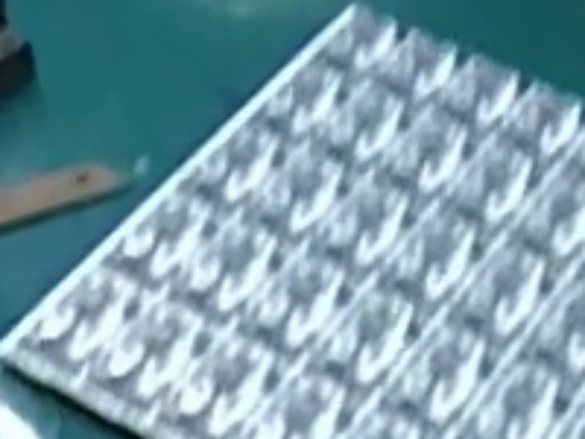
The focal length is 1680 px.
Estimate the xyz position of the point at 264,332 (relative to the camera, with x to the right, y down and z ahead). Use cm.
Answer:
(-0.8, 3.3, 49.7)

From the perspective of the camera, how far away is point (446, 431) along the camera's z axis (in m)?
0.473

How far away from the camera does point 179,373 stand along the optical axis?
19.05 inches

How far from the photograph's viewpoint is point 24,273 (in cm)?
52.2

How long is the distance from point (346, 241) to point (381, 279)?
1.9 centimetres

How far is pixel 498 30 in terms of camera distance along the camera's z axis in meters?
0.698

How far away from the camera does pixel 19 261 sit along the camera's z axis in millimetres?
525

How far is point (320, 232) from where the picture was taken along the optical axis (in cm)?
52.5

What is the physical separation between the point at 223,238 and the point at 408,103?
0.289 feet

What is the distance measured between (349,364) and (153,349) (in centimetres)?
5.7

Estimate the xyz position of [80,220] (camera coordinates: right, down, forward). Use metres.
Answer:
(-0.068, 0.001, 0.542)

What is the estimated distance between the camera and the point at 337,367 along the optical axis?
0.488 meters

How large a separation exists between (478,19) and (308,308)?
0.763 feet

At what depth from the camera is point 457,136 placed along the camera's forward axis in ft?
1.834

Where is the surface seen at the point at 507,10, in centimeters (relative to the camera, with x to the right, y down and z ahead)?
(8.9, -8.7, 69.7)

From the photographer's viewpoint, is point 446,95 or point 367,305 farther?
point 446,95

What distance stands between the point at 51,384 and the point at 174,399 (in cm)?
3.6

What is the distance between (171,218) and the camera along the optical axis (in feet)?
1.726

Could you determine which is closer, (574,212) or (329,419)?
(329,419)

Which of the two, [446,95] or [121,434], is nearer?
[121,434]

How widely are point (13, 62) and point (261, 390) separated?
6.56 inches
